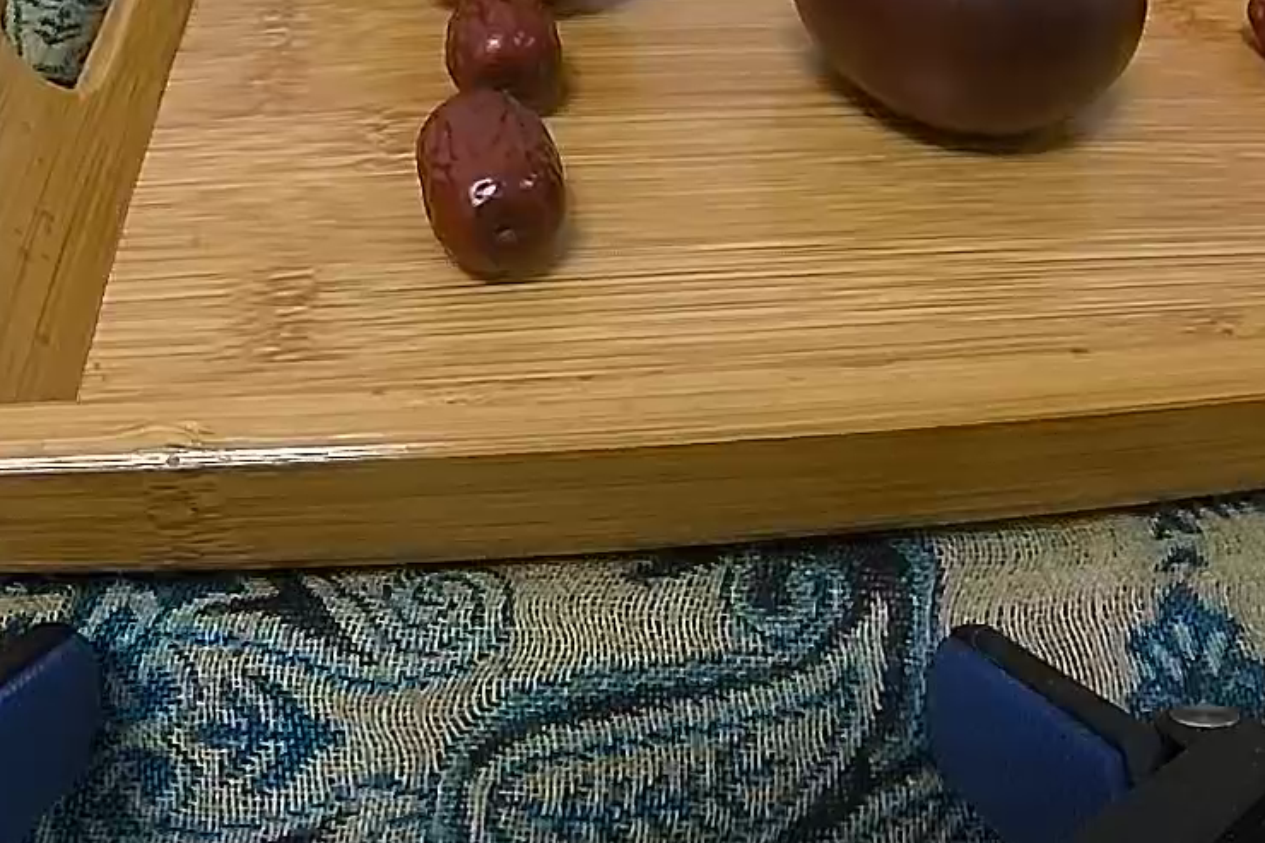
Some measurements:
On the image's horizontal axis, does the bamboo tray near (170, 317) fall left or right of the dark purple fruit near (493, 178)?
left
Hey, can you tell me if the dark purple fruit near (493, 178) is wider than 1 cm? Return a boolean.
True
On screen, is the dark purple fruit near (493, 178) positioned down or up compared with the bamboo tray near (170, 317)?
up
